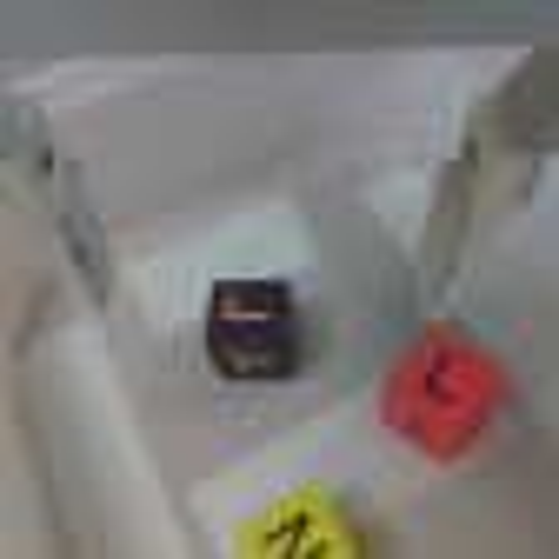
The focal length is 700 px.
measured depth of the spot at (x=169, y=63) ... 32 cm.
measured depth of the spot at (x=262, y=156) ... 38 cm.
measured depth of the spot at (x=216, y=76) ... 34 cm.
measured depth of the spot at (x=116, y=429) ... 32 cm.
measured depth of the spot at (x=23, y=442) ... 32 cm.
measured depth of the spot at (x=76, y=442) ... 32 cm.
